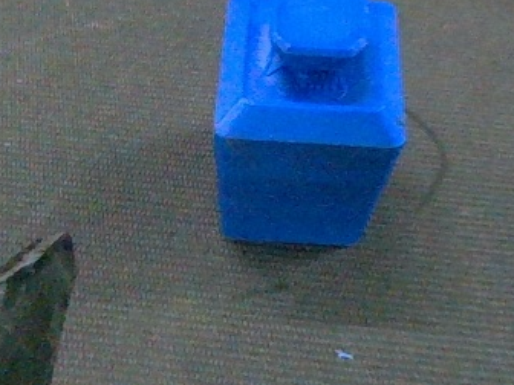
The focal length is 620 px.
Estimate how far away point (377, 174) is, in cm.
15.8
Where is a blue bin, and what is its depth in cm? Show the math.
Location: (311, 92)
Edge pixels: (216, 112), (403, 112)
Size in the image = 403 − 216 = 187 px
Real size ≈ 4.4 cm
Depth = focal length × real size ÷ size in the image = 620 × 4.4 ÷ 187 = 14.6 cm
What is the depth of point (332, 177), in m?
0.16
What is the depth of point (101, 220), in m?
0.20
